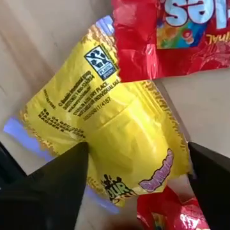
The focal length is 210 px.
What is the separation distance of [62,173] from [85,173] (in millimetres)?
26

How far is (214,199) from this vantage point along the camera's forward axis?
0.078m

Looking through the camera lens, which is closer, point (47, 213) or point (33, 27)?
point (47, 213)

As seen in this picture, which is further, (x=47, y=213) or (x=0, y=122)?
(x=0, y=122)

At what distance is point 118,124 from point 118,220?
0.244 feet

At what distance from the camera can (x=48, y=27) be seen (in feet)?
0.300

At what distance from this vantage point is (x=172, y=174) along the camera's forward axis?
9.2 centimetres

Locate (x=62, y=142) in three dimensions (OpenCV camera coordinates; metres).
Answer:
(-0.024, 0.013, 0.096)

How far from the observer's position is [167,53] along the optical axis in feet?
0.259

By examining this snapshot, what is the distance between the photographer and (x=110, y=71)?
81 mm

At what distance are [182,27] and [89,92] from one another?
4.2 cm

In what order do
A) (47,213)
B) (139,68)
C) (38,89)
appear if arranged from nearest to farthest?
(47,213) < (139,68) < (38,89)

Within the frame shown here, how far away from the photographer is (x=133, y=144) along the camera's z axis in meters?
0.085

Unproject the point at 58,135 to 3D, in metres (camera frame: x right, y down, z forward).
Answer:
(-0.026, 0.009, 0.095)

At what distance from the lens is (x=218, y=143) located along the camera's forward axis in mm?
103

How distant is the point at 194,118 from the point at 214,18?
0.046m

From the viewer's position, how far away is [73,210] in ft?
0.265
